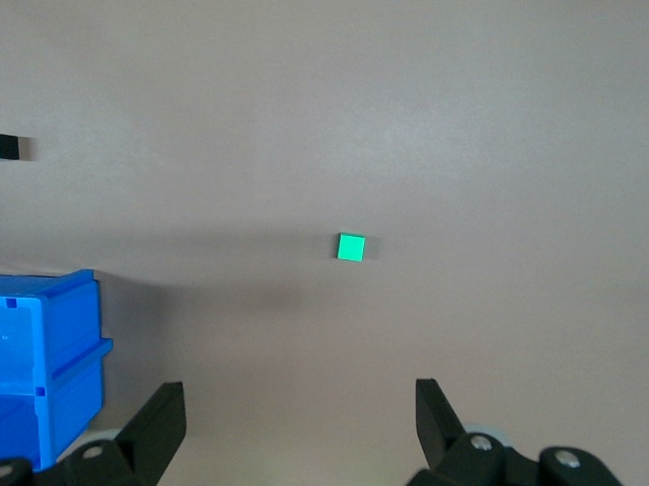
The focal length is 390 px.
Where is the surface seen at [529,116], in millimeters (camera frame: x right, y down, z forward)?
(290, -183, 557)

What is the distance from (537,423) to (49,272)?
83.5 centimetres

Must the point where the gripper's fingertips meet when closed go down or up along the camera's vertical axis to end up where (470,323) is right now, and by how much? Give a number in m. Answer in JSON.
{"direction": "down", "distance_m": 0.065}

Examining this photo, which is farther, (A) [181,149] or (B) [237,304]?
(B) [237,304]

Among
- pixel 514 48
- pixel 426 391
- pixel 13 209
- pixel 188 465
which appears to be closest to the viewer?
pixel 426 391

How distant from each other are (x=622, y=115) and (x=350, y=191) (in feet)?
1.309

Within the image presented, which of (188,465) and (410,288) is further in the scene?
(188,465)

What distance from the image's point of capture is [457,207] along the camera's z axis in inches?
22.99

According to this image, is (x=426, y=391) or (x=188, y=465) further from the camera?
(x=188, y=465)

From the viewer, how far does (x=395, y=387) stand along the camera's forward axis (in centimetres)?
63.9

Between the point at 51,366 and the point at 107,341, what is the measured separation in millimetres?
128

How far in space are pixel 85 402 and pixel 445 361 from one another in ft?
1.851

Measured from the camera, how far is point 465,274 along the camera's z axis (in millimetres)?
601

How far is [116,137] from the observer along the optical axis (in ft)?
1.920

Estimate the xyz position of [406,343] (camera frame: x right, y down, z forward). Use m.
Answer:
(0.126, 0.158, 0.625)

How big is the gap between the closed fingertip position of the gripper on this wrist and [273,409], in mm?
543

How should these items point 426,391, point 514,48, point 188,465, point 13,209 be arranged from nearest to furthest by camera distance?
point 426,391 < point 514,48 < point 13,209 < point 188,465

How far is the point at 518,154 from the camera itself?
0.566m

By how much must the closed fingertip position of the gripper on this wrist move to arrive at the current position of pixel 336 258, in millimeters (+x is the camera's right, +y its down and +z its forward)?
(25, -38, 442)

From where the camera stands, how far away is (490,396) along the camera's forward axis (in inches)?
25.03

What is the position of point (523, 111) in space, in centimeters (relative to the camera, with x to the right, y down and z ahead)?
(28.1, -19.0, 55.6)

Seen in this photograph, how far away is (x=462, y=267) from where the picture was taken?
600 millimetres

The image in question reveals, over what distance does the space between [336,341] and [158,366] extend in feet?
0.982

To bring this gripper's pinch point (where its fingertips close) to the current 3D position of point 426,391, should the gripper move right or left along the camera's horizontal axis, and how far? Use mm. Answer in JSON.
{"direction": "right", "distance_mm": 46}

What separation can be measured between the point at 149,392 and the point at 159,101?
1.549 ft

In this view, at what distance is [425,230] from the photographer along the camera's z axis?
23.31 inches

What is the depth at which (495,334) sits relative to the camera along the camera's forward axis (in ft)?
2.022
